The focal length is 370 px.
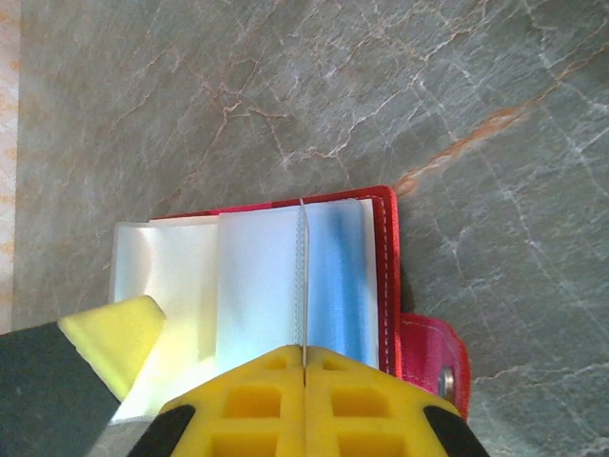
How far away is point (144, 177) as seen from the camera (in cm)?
24.5

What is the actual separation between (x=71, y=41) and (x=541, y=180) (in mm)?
434

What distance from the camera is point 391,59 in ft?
0.42

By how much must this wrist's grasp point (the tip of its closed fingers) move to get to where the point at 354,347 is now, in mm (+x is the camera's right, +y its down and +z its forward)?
(16, 7, 35)

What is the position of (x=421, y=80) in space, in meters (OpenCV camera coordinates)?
(0.037, -0.047, 0.121)

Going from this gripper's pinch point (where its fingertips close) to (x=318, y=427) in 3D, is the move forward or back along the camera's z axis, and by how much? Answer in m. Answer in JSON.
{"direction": "back", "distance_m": 0.035}

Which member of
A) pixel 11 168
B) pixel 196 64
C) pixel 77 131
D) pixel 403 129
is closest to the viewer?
pixel 403 129

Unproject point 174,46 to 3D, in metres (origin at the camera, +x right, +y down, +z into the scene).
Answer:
(-0.083, -0.111, 0.229)

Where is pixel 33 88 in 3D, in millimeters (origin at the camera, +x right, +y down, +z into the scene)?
(-336, -168, 451)

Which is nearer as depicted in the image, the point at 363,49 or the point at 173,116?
the point at 363,49

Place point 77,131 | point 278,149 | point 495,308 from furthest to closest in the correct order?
point 77,131 > point 278,149 > point 495,308

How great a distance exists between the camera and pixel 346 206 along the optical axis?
0.14 meters

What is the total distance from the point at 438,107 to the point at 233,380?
3.86 inches

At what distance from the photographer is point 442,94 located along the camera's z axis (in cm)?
11.6

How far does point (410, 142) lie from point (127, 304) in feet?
0.40

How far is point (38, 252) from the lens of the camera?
39.8cm

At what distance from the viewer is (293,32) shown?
161 millimetres

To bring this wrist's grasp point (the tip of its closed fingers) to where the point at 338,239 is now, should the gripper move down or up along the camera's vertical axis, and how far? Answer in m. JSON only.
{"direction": "up", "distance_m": 0.030}

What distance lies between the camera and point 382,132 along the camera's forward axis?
12.9 centimetres

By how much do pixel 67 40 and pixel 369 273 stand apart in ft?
1.36

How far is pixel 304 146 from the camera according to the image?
153 mm

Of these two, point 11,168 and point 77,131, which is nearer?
point 77,131

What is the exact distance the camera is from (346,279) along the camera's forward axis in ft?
0.45

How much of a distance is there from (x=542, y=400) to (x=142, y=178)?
0.24 metres

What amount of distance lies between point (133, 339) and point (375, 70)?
132mm

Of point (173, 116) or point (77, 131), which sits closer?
point (173, 116)

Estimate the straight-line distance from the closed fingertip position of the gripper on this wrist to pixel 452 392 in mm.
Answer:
46
